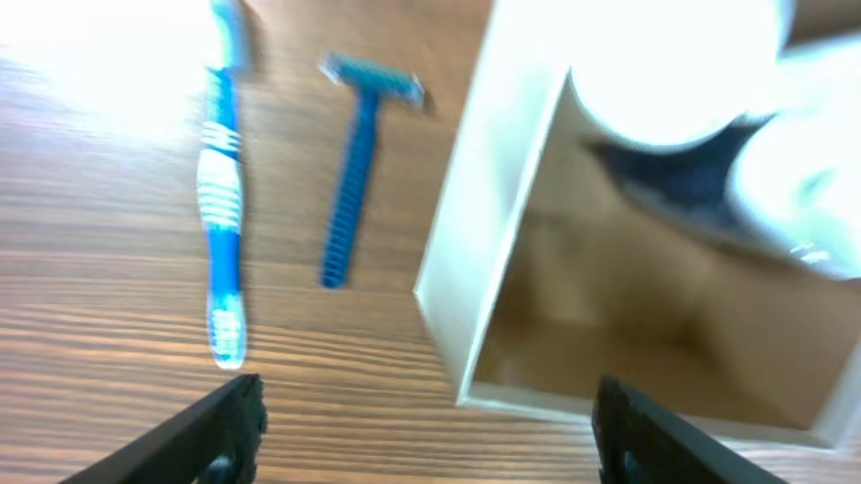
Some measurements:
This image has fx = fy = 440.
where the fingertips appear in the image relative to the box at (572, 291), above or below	below
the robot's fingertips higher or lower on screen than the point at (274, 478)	higher
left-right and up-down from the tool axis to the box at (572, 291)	3.4 inches to the right and 2.8 inches down
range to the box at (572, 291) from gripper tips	7.5 inches
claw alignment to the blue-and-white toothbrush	4.0 inches to the left and 0.5 inches up
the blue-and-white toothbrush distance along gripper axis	5.3 inches
